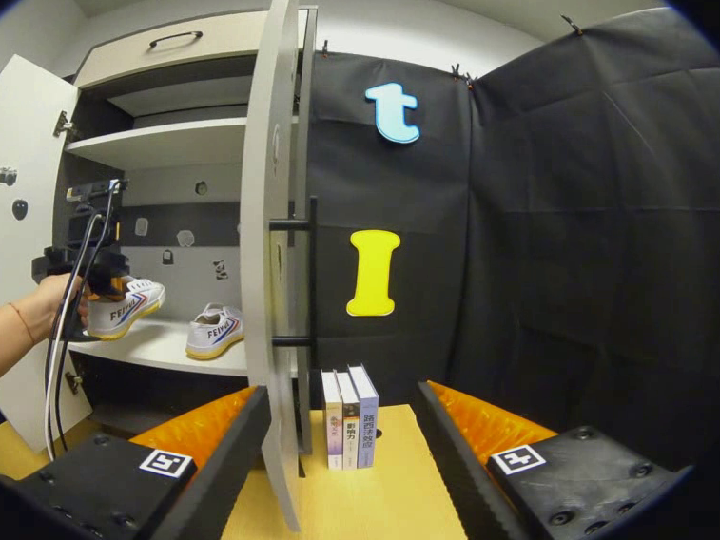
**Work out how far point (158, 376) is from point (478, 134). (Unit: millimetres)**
approximately 1432 millimetres

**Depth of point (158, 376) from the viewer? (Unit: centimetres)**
approximately 65 centimetres

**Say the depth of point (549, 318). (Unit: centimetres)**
approximately 74 centimetres

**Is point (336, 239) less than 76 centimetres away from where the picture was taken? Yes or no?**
no

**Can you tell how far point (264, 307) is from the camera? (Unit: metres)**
approximately 0.19 metres

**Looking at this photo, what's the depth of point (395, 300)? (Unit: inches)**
approximately 41 inches

